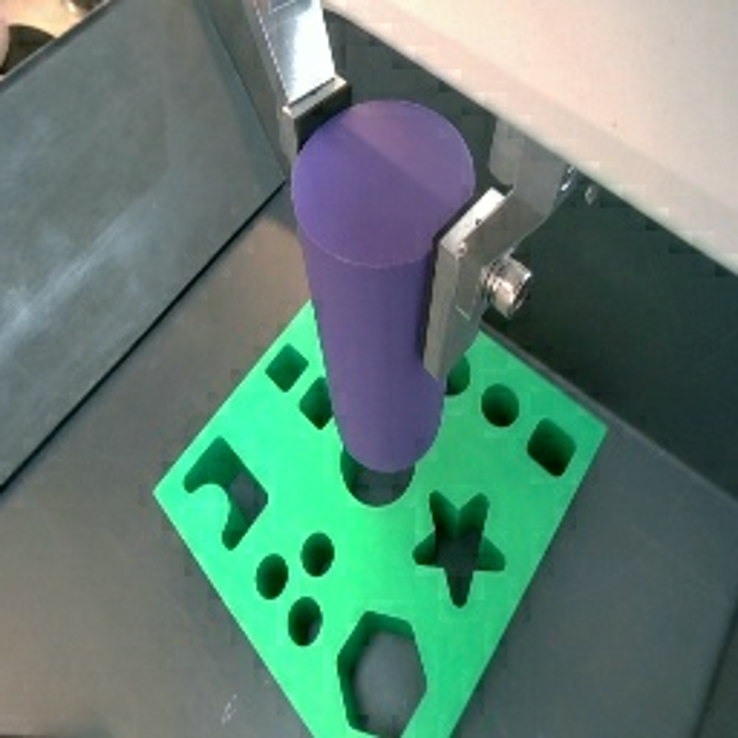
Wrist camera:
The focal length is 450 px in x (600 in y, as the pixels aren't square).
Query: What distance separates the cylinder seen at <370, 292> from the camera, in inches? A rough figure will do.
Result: around 5 in
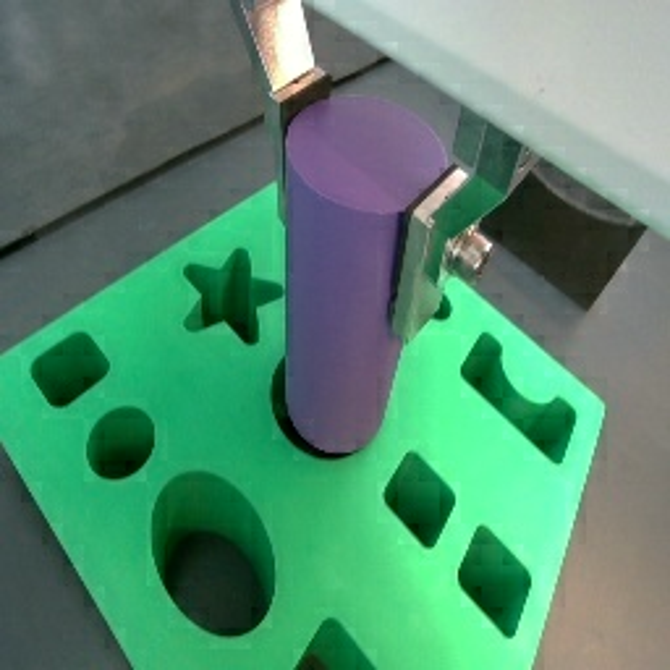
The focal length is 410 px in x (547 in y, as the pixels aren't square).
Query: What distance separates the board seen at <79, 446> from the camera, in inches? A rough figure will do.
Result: around 7 in
